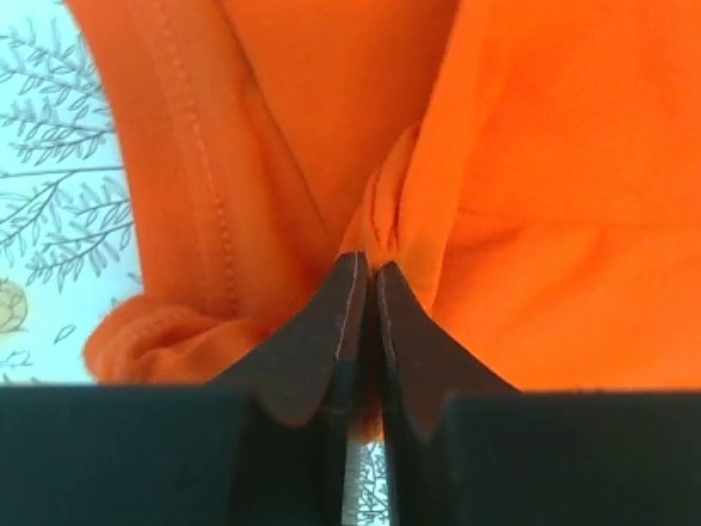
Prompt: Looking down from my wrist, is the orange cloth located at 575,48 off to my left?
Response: no

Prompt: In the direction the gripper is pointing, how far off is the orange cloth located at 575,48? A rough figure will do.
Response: 0.05 metres

